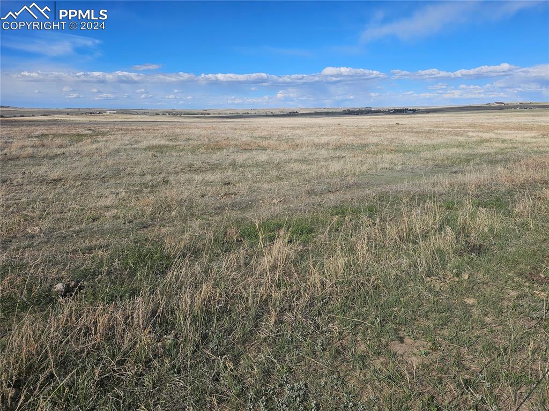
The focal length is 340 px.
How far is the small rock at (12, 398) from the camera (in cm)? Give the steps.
Endpoints: (11, 386), (11, 408)
True size ≈ 19.5 cm
Apparent size = 408 − 386 = 22 px
Depth = focal length × true size / apparent size = 340 × 19.5 / 22 = 301.4 cm
